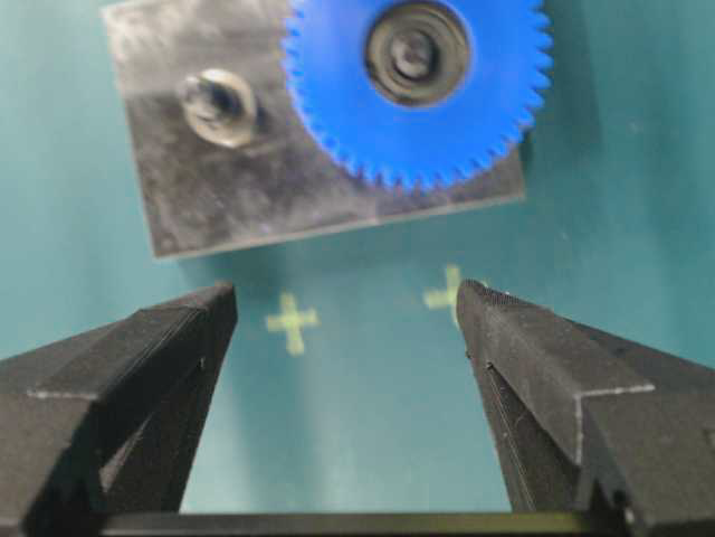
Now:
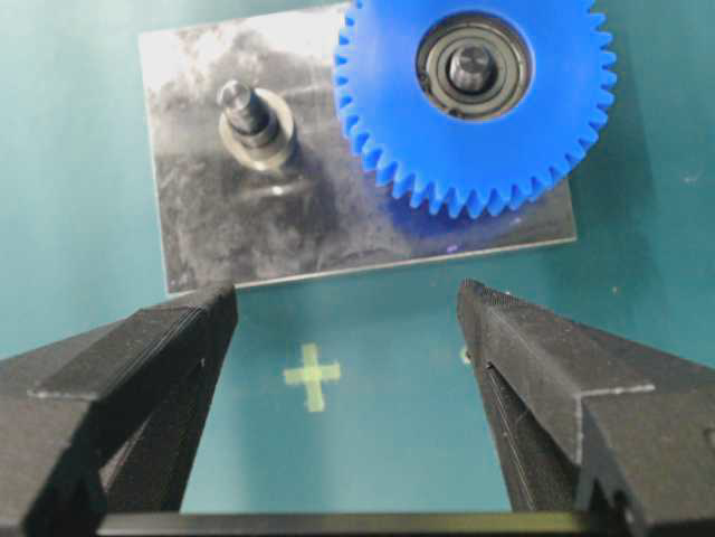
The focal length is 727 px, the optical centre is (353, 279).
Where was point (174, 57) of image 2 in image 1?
[139, 32]
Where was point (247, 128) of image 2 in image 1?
[211, 115]
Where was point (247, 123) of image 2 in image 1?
[210, 113]
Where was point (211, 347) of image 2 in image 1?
on the gripper
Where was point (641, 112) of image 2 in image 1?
[591, 61]
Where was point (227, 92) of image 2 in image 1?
[189, 87]
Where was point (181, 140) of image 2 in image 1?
[153, 112]
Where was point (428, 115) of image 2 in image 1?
[376, 105]
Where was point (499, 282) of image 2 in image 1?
[458, 230]
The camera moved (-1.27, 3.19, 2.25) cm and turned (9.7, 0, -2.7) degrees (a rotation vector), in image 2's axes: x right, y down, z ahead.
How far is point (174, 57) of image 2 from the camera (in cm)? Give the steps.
In image 1: (139, 32)
Lens distortion: small
Without the rotation = (139, 32) rotated by (-9.7, 0, 2.7) degrees = (157, 154)
Shift in y = 154 - 57 = 97 px
Pixels from centre = 154 - 279 = -125 px
Depth = (focal length * move down - pixels from centre * move ahead) / shift = (727 * 3.19 - (-125) * 2.25) / 97 = (2319.13 - (-281.25)) / 97 = 2600.38 / 97 = 26.8 cm
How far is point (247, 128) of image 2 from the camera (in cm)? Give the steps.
In image 1: (211, 115)
Lens distortion: small
Without the rotation = (211, 115) rotated by (-9.7, 0, 2.7) degrees = (219, 234)
Shift in y = 234 - 128 = 106 px
Pixels from centre = 234 - 279 = -45 px
Depth = (focal length * move down - pixels from centre * move ahead) / shift = (727 * 3.19 - (-45) * 2.25) / 106 = (2319.13 - (-101.25)) / 106 = 2420.38 / 106 = 22.8 cm
